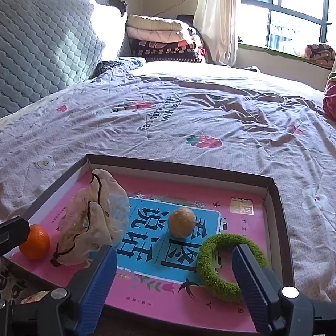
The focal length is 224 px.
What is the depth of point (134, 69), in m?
1.203
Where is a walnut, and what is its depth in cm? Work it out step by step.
Position in the image: (182, 222)
Endpoints: (182, 207), (182, 239)
Apparent size = 239 - 207 = 32 px
Real size: about 3.5 cm
Depth = focal length * real size / apparent size = 224 * 3.5 / 32 = 24.5 cm
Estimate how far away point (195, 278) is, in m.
0.207
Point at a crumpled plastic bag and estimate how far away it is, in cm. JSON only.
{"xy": [93, 224], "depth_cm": 20.3}
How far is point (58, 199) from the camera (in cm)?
29.4
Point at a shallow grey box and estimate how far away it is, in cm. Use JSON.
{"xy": [282, 227], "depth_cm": 23.0}
